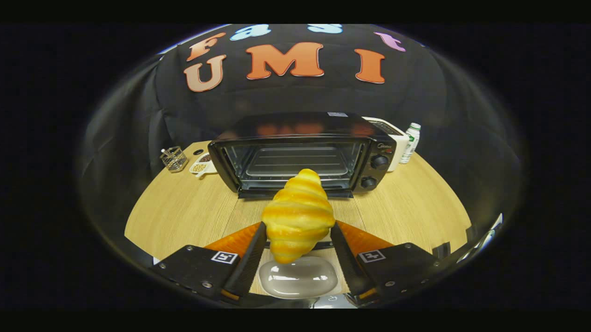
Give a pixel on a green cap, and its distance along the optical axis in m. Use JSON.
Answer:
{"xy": [415, 126], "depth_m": 0.391}

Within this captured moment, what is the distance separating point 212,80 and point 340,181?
0.861 m

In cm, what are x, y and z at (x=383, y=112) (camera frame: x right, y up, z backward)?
(48.9, 34.9, -69.7)

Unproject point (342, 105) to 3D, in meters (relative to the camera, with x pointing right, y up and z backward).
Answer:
(0.240, 0.364, -0.705)

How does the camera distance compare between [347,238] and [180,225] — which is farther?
[180,225]

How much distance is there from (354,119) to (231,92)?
0.672m

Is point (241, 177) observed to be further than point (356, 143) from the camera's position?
Yes

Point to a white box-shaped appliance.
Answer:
[393, 136]

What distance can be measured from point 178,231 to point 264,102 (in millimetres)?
749

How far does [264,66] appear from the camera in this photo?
0.581 m

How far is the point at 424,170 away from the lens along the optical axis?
0.450 metres

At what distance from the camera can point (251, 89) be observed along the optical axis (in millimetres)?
672

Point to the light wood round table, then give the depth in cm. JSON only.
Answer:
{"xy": [183, 213], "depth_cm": 34.0}

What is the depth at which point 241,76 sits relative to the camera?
2.011 feet

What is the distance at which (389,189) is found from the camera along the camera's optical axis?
0.383 m

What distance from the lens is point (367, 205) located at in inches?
13.46

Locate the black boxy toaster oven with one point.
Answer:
(300, 150)

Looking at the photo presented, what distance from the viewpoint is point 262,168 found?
391 mm

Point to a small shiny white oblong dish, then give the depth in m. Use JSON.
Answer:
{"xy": [297, 277], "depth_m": 0.202}

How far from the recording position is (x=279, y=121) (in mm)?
352

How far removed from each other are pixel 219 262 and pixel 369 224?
32.8 centimetres

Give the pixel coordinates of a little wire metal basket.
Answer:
(173, 158)

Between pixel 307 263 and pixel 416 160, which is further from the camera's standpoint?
pixel 416 160
